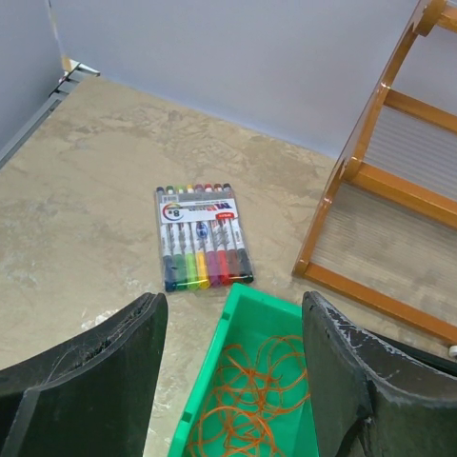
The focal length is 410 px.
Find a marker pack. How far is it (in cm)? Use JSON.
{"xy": [202, 243], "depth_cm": 48.0}
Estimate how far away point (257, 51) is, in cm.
52.1
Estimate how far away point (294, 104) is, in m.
0.57
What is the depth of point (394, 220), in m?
0.56
